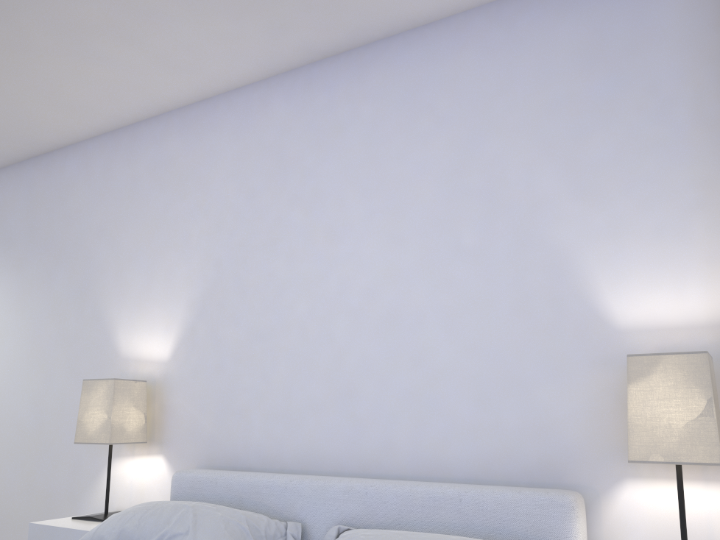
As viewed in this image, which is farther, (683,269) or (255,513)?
(255,513)

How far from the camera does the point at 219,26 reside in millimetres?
2566

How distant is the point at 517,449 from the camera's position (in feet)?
6.67

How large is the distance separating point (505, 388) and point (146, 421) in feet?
5.31

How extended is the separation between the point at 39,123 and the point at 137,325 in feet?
3.95

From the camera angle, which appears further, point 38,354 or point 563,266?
point 38,354

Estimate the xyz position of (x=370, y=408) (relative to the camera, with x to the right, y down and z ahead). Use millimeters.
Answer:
(39, 503, 2337)

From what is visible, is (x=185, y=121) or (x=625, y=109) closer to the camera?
(x=625, y=109)

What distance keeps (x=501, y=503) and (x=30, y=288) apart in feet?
9.44

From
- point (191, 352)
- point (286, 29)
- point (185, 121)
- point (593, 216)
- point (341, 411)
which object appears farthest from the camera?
point (185, 121)

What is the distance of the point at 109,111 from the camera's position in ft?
10.7

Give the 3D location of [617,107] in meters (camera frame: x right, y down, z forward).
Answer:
(0.81, -0.51, 2.09)

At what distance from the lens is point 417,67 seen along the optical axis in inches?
99.4

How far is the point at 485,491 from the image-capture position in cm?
190

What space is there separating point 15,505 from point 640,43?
3503 millimetres

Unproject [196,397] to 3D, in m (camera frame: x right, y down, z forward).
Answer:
(-0.70, 0.55, 2.79)

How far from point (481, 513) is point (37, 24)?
2.39 m

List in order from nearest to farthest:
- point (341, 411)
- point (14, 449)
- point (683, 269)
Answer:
point (683, 269)
point (341, 411)
point (14, 449)

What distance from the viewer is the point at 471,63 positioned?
7.88 feet

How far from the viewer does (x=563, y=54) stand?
222 cm

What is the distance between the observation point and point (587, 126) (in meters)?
2.13

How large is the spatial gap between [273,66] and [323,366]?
1.31m

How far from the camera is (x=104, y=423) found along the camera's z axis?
2676 mm
